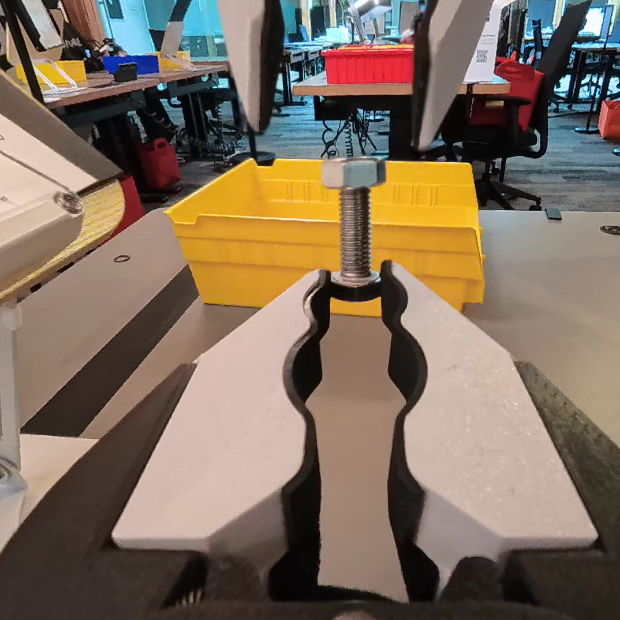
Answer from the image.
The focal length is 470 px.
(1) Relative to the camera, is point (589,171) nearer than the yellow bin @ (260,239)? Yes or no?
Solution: No
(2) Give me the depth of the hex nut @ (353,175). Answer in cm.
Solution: 12
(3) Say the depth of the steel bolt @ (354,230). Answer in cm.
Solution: 13
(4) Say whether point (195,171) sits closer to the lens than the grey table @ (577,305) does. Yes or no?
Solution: No
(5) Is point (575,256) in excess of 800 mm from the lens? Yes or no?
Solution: No
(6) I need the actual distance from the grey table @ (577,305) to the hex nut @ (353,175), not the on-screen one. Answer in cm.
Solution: 42
